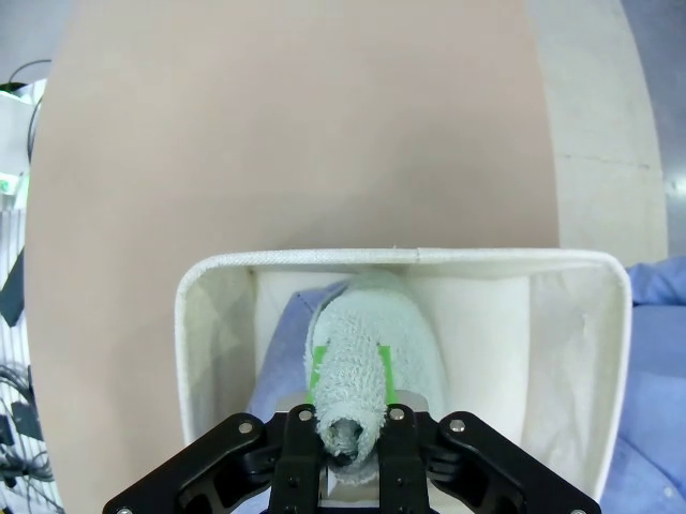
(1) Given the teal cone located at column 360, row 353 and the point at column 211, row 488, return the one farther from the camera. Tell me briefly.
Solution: The more distant is the teal cone located at column 360, row 353.
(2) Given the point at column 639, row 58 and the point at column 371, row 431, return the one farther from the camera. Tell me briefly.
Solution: The more distant is the point at column 639, row 58.
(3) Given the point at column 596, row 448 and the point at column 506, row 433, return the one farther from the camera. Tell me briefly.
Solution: The more distant is the point at column 506, row 433.
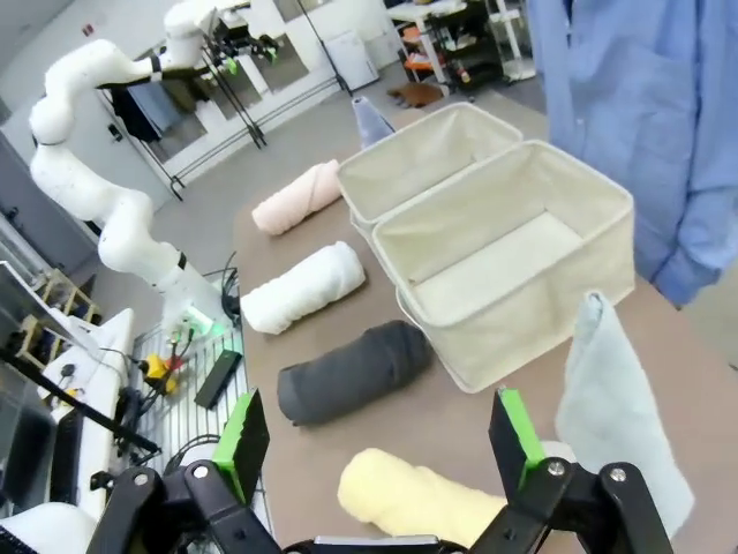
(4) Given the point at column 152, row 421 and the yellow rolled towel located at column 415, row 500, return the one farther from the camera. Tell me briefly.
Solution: The more distant is the point at column 152, row 421.
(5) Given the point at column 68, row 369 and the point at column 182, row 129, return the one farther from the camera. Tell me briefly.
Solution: The more distant is the point at column 182, row 129.
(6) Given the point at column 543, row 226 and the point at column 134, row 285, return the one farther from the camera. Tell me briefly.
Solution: The more distant is the point at column 134, row 285.
